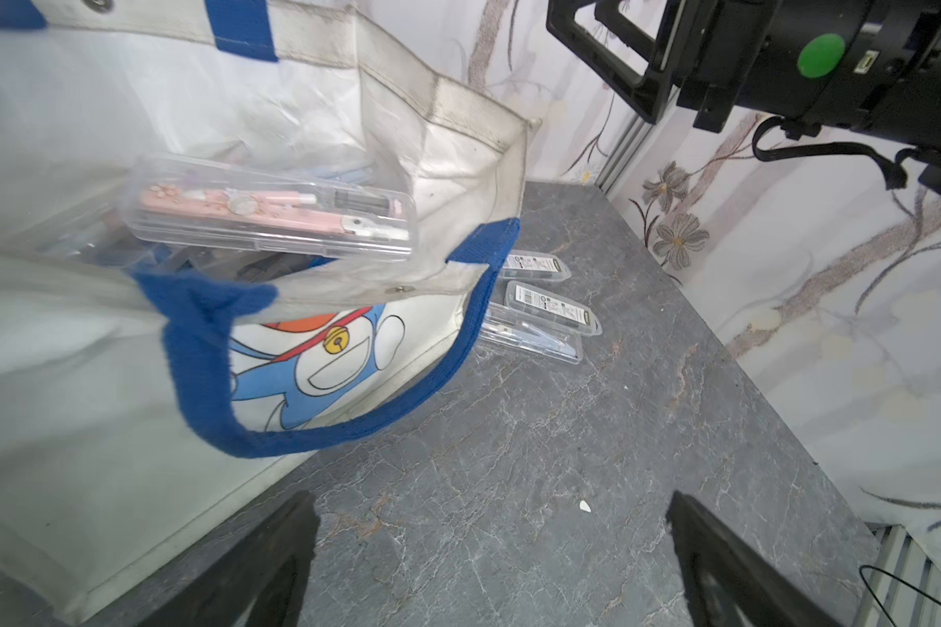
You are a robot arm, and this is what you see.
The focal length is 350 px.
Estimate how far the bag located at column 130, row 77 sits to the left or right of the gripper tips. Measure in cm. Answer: Left by 22.5 centimeters
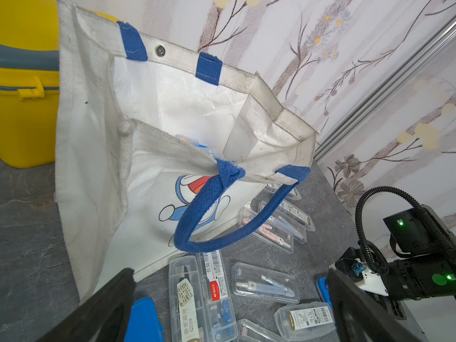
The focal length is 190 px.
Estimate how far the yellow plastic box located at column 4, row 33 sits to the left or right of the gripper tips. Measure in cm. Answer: Left by 22.0 centimeters
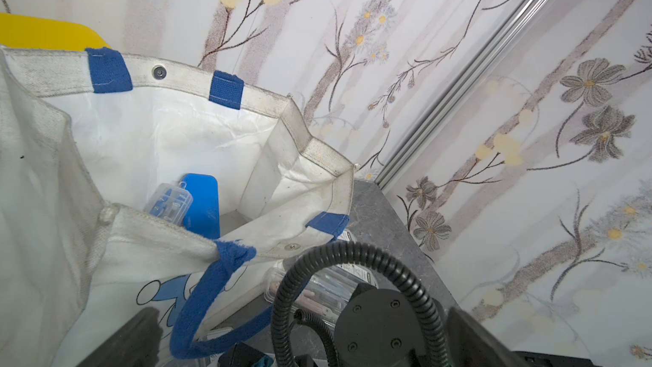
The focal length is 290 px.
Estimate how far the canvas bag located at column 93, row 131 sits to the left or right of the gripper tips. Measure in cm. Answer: Left by 17.5 centimeters
